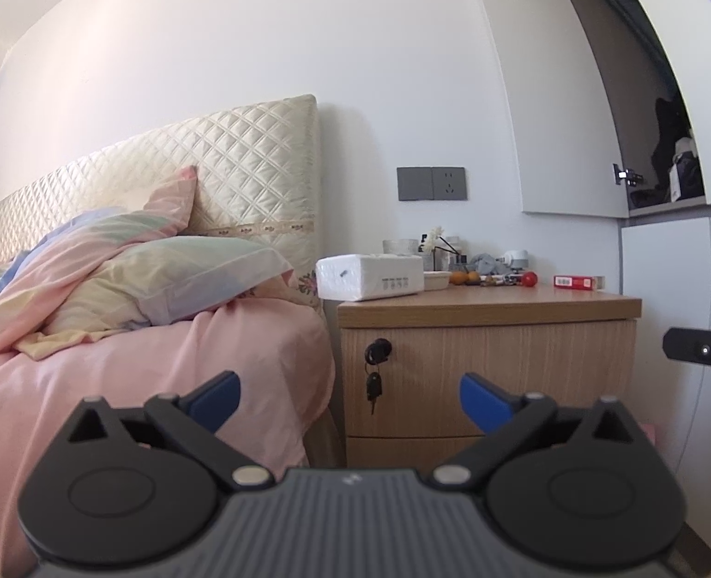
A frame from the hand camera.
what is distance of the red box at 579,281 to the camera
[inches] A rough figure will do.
It's roughly 19 inches from the lens.
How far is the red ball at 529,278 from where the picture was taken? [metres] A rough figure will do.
0.56 metres.
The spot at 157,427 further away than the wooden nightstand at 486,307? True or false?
False.
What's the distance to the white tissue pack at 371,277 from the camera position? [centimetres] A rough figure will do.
42 centimetres from the camera.
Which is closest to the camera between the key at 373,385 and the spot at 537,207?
The key at 373,385 is closest.
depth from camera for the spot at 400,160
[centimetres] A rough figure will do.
Looks like 79 centimetres.
